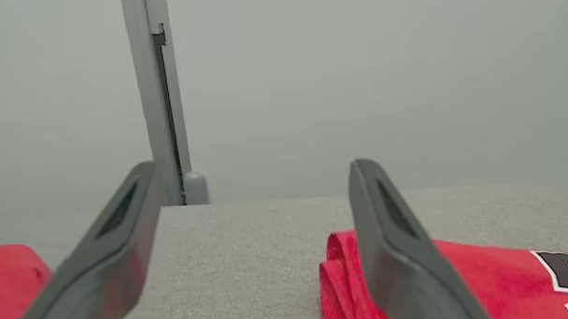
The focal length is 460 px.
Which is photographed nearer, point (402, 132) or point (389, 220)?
point (389, 220)

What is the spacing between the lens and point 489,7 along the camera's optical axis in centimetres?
71.1

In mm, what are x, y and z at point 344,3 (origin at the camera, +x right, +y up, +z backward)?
(90, 240, -700)

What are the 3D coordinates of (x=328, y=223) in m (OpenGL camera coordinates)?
(0.040, -0.060, -0.445)

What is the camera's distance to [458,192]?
494mm

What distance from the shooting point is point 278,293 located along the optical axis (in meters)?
0.353

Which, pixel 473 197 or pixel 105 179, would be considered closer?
pixel 473 197

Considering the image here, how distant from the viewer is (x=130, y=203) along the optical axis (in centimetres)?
9.8

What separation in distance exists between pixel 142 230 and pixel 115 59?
0.700 metres

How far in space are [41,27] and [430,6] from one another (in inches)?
24.03

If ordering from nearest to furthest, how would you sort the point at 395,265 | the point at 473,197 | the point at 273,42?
1. the point at 395,265
2. the point at 473,197
3. the point at 273,42

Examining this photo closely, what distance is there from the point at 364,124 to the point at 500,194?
324 millimetres

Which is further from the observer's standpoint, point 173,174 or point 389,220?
point 173,174

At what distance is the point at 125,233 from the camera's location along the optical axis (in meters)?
0.090

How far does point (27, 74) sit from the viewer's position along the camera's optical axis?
72.7 cm

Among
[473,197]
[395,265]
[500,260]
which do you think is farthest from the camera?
[473,197]

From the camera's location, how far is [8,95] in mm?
741

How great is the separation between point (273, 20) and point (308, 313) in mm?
498

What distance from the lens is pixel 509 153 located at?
0.811 metres

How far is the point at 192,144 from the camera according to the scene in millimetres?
788

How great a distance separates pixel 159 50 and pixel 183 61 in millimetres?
44

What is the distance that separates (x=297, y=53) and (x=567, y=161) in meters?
0.500

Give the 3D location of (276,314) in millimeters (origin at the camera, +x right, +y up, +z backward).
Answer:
(-6, -109, -333)
